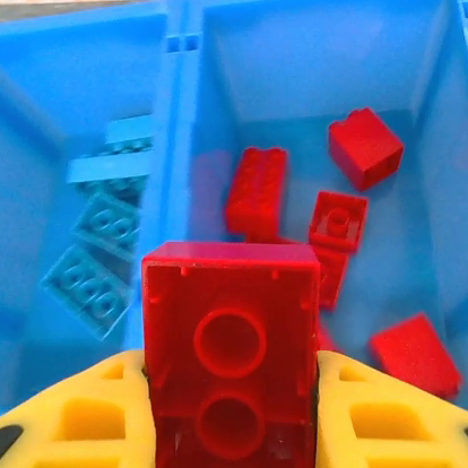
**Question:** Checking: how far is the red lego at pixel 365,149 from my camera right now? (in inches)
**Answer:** It's 11.0 in away.

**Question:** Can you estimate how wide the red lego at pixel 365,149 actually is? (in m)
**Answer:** My estimate is 0.040 m.

